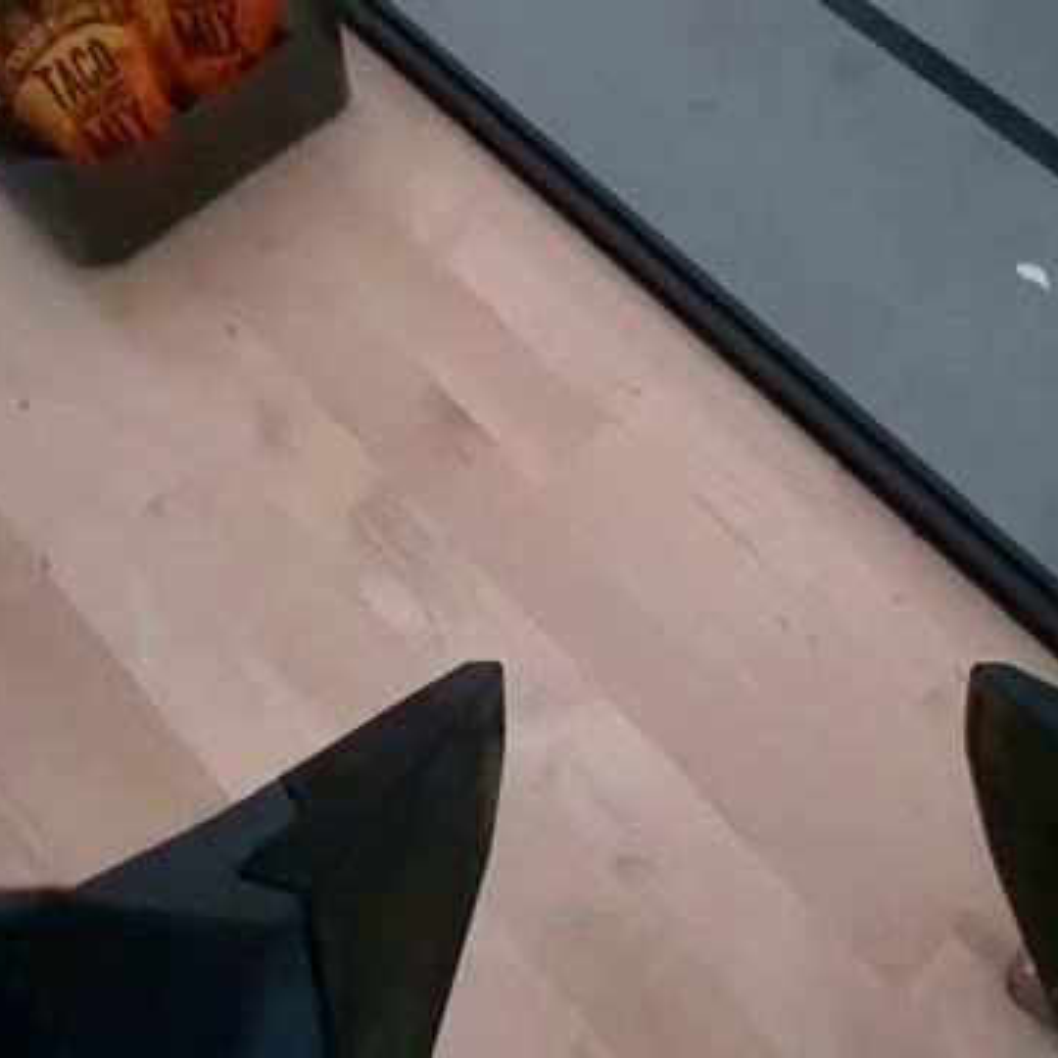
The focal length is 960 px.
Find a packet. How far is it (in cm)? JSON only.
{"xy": [201, 48], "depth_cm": 47.3}
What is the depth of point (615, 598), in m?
0.429
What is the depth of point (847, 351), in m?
1.466
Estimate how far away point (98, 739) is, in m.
0.397
